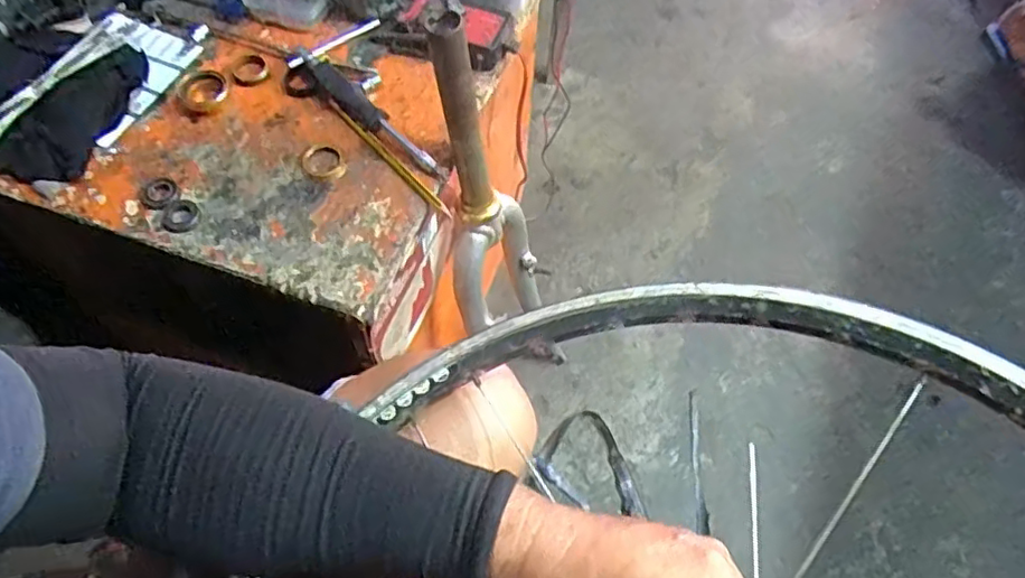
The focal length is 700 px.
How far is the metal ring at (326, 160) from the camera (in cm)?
60.8
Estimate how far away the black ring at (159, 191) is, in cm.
59.1
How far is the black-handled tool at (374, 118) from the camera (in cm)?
62.9
